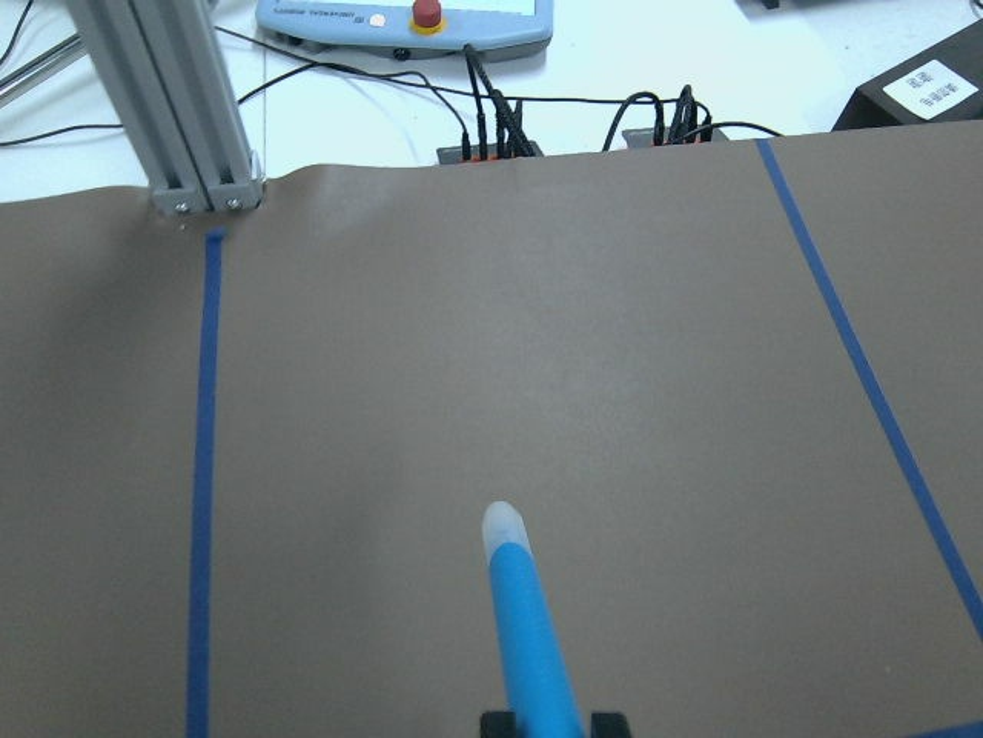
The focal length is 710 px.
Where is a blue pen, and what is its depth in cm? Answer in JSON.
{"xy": [538, 684], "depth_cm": 16.7}
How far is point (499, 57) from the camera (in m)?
0.723
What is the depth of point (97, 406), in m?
0.409
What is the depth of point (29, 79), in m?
0.647
